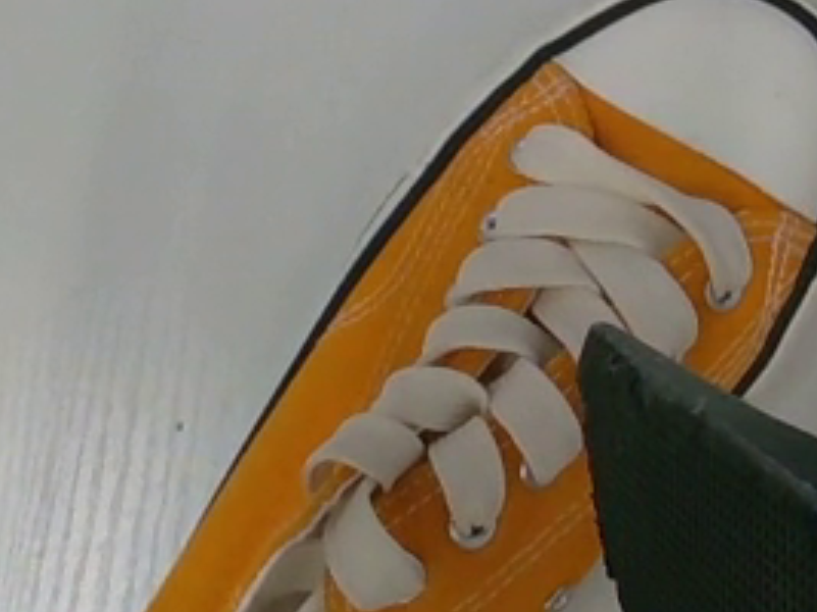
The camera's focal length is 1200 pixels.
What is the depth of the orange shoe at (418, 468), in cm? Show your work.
Real size ≈ 7.1 cm
Edge pixels: (292, 367), (569, 589)
Apparent size = sqrt((569 - 292)^2 + (589 - 367)^2) = 355 px
Distance from the camera = focal length * real size / apparent size = 1200 * 7.1 / 355 = 24.0 cm
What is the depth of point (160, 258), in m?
0.30
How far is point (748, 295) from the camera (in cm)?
22.9
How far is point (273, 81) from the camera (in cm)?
30.8
